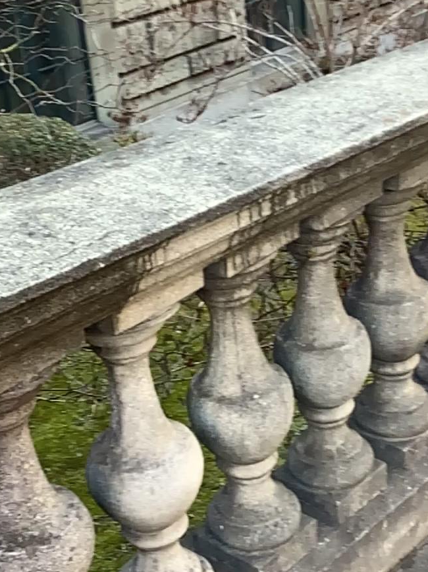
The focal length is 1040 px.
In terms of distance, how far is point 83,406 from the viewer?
281 centimetres

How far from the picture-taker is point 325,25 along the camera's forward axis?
10.0ft

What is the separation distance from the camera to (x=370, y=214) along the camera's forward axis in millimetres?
2160

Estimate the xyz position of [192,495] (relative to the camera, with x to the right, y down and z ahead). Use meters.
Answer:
(-0.04, 0.41, 2.04)

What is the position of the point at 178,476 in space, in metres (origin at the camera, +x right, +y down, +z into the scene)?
(-0.06, 0.33, 1.83)

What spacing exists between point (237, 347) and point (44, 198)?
0.56m

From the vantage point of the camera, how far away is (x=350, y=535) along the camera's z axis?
2.21 meters

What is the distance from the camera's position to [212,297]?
1896mm

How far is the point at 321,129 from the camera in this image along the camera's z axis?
180 cm

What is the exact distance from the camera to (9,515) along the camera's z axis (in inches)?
62.4

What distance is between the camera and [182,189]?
1.55m

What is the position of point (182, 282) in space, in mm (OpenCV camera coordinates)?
(-50, -5, 1670)

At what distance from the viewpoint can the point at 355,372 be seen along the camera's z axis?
2120 mm
